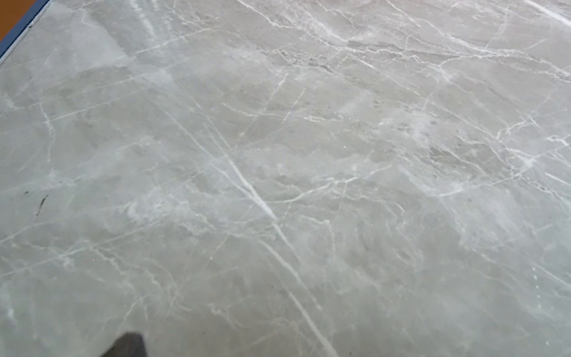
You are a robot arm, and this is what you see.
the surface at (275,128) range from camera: 22.6 cm
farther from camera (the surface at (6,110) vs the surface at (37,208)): The surface at (6,110)
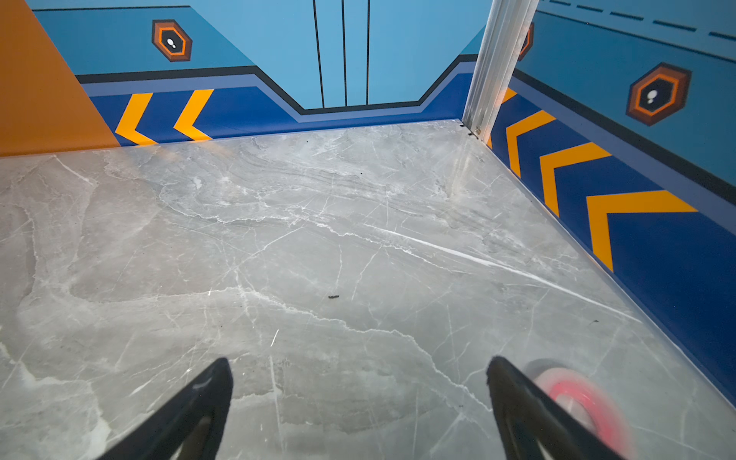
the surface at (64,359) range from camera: 18.0 cm
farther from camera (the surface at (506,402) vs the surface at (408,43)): The surface at (408,43)
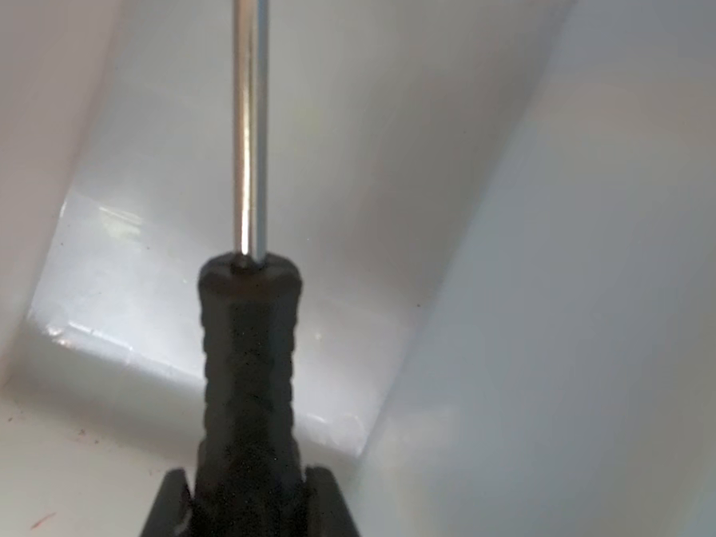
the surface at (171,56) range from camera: 12.0 cm
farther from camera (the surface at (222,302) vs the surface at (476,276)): The surface at (476,276)
